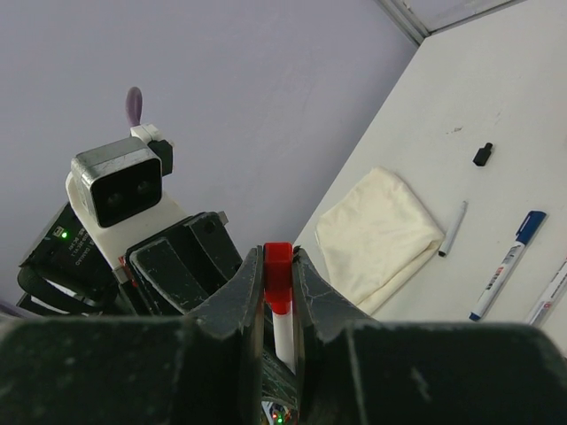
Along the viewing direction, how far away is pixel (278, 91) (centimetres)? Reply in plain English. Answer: From the viewpoint of this photo, pixel (278, 91) is 77.0 centimetres away.
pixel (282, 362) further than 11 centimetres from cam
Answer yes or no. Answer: Yes.
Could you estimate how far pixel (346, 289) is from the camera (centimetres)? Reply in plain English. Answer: From the lens, pixel (346, 289) is about 54.1 centimetres away.
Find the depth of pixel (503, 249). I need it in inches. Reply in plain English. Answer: The range from the camera to pixel (503, 249) is 15.3 inches.
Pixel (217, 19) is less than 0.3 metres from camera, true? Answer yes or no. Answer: No.
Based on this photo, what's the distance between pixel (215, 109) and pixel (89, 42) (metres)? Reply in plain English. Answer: The estimated distance from pixel (89, 42) to pixel (215, 109) is 0.256 metres.
